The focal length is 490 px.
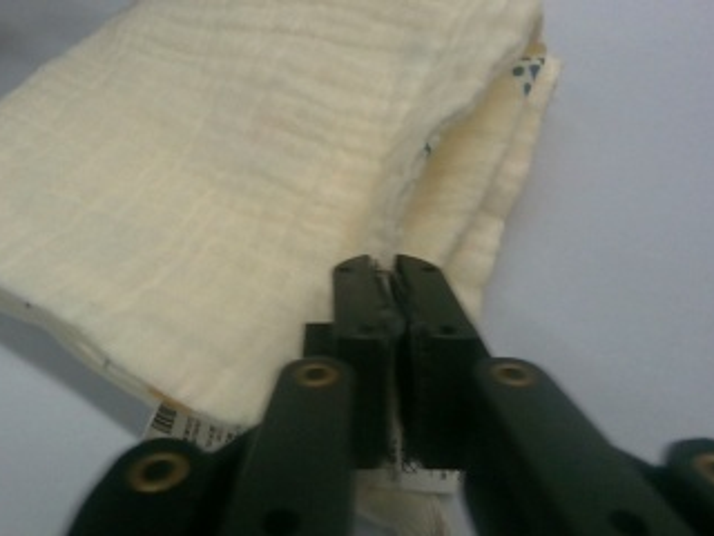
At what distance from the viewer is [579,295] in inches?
5.21

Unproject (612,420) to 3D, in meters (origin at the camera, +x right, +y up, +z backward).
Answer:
(0.060, -0.036, -0.116)

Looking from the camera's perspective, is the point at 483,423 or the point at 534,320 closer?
the point at 483,423

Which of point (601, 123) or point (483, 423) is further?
point (601, 123)

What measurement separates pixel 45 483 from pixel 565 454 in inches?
4.53

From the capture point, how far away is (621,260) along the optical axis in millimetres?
138

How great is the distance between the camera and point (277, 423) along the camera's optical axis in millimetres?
63

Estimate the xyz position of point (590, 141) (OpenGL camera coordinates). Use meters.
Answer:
(0.076, 0.041, -0.160)

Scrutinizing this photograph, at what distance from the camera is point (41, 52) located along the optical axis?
0.184 metres

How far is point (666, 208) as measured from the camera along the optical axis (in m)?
0.146

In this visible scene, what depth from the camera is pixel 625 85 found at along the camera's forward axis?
0.568 feet

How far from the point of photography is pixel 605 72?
0.177 meters

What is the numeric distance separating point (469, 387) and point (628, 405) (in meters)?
0.067

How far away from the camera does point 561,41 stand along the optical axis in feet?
0.607

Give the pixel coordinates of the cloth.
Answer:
[204,168]

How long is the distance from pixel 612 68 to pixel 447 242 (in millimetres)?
113

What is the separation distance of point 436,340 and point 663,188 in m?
0.117

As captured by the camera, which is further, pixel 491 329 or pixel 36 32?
pixel 36 32
